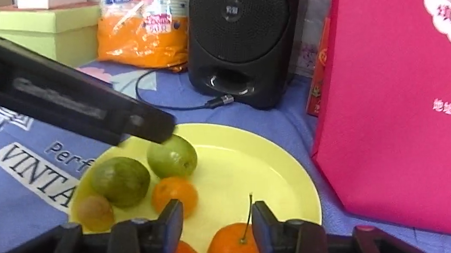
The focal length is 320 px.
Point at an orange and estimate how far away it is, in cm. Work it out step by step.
Position in the image: (170, 188)
Opposite edges: (152, 191), (197, 201)
Size in pixels = √((197 − 152)² + (201 − 191)²) = 46 px
True size ≈ 3.3 cm
Depth = focal length × true size ÷ size in pixels = 320 × 3.3 ÷ 46 = 23.0 cm
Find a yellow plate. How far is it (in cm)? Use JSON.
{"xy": [239, 163], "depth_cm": 28.5}
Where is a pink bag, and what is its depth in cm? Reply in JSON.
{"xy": [438, 122], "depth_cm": 20.6}
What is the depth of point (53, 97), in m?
0.110
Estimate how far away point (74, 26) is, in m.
0.427
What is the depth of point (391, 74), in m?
0.212
